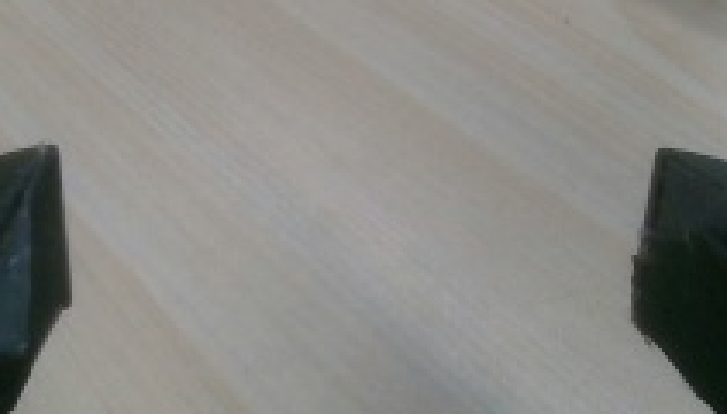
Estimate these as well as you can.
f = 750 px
Depth-wise, of the spot at pixel [87, 322] and the spot at pixel [711, 346], the nearer is the spot at pixel [711, 346].
The segment joining the spot at pixel [711, 346] and the spot at pixel [504, 405] has a length of 7 centimeters.
From where the picture was taken, the spot at pixel [546, 267] is about 17 centimeters away.
The spot at pixel [566, 212] appears at a camera distance of 17 centimeters.
